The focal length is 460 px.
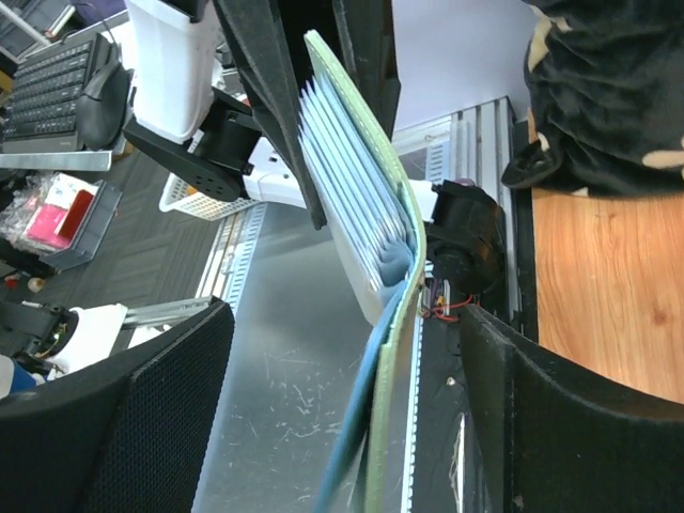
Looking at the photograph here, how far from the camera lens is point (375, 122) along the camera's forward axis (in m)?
0.124

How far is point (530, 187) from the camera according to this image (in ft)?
1.943

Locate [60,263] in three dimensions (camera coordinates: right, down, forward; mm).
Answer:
(-1973, 48, 3308)

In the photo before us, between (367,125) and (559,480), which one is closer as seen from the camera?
(559,480)

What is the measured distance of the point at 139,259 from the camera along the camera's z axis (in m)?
2.838

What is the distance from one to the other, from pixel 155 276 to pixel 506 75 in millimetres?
2374

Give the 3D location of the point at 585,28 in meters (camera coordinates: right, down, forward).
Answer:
(0.209, -0.196, 0.381)

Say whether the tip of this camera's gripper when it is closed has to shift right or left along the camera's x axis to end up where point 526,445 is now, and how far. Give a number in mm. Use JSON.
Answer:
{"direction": "right", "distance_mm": 34}

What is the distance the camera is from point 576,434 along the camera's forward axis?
6.6cm

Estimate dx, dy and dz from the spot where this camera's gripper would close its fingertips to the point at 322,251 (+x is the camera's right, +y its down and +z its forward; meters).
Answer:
(-0.032, -0.027, 0.598)

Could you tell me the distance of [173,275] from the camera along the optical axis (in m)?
2.527

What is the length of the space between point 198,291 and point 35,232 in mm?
2798

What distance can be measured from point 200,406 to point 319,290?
0.587 meters

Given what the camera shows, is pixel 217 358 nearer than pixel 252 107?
Yes

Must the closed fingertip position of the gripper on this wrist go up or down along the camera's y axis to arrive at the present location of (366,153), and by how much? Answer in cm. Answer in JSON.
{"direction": "up", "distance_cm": 4.7}

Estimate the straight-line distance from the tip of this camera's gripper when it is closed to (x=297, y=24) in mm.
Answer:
120

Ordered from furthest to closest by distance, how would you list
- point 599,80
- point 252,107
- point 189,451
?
point 599,80 > point 252,107 > point 189,451

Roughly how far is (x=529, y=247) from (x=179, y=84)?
0.421m

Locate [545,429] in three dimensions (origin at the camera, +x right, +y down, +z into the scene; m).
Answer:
(0.035, 0.030, 0.078)

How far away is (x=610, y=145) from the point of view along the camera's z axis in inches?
18.39

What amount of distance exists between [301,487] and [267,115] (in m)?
0.485

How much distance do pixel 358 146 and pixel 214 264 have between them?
2.658ft

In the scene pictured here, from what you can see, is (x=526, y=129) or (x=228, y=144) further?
(x=526, y=129)

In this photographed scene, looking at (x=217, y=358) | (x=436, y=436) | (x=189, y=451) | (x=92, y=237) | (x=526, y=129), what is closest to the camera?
(x=189, y=451)

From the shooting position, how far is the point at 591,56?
0.399 m

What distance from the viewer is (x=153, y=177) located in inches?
132.50

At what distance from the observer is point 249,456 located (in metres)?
0.620
